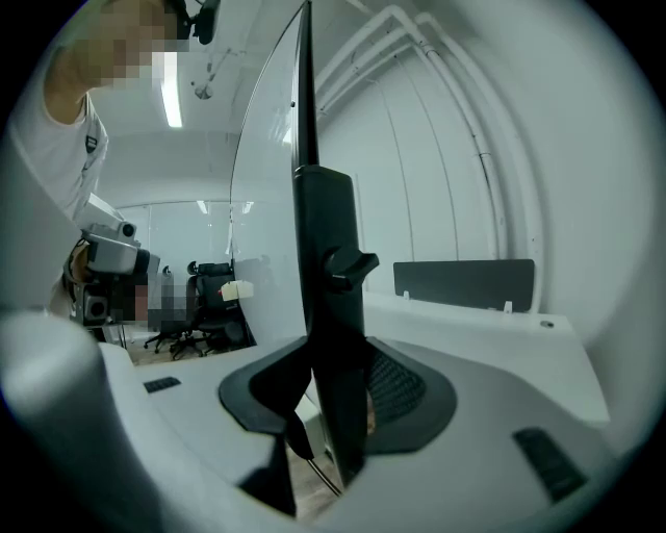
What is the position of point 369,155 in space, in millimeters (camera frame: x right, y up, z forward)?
(308, 988, 1235)

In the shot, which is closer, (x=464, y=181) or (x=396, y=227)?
(x=464, y=181)

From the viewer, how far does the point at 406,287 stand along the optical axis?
1.072m

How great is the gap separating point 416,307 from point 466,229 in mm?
583

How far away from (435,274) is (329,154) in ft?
5.822

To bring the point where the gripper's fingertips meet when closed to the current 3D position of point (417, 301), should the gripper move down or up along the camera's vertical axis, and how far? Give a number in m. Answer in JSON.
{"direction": "down", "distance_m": 0.196}

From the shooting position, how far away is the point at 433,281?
2.971 feet

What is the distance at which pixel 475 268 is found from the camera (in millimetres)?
697

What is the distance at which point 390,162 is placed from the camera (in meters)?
1.085

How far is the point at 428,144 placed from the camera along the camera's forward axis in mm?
820

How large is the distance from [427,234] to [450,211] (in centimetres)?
20.5

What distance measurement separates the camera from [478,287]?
2.252ft

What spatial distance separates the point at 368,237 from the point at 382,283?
16.42 inches

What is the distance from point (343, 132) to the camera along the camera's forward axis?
145.4cm

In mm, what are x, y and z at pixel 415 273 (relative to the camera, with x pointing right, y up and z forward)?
(546, -55, 1007)

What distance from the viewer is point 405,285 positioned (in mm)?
1079

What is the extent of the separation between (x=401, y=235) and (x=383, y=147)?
2.547ft

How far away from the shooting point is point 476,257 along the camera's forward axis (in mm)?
704

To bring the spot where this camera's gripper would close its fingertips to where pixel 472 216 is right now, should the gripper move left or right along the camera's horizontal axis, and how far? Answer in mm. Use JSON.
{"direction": "right", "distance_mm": 777}

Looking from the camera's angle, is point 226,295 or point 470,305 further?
point 226,295

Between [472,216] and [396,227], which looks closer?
[472,216]

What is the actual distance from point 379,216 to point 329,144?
1.268 metres

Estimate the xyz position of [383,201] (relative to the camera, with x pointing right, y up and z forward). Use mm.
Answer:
(386, 517, 1194)

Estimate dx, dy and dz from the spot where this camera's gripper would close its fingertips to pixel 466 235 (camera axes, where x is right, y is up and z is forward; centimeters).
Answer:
(75.7, 22.2, 63.5)

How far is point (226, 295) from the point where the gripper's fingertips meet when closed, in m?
1.065
